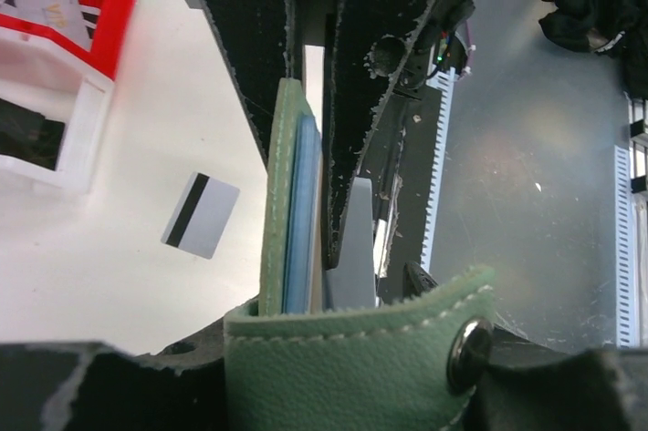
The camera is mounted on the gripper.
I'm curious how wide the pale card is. 0.055 metres
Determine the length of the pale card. 0.085 metres
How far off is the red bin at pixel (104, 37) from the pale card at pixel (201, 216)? 0.199 metres
